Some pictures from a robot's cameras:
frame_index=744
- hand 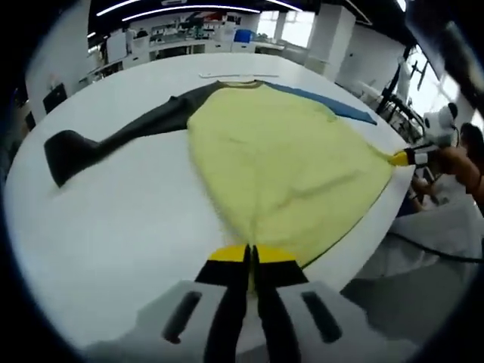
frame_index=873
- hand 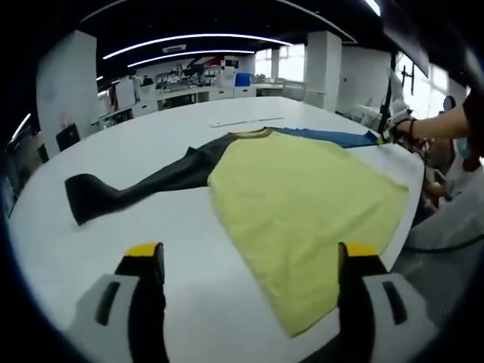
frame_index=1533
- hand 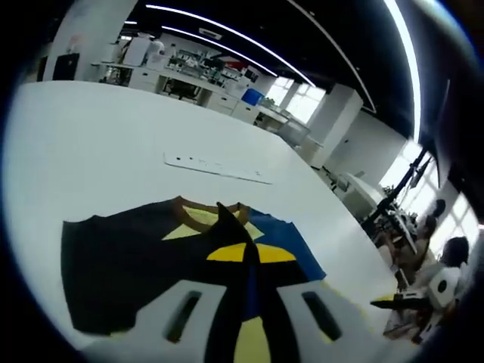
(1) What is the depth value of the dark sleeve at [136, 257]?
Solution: 13.5 cm
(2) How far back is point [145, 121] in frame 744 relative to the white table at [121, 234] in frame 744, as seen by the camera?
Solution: 10.4 cm
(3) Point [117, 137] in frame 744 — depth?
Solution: 19.4 cm
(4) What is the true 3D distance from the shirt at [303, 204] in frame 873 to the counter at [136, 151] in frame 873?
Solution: 46.1 cm
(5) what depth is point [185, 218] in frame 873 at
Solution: 20.8 cm
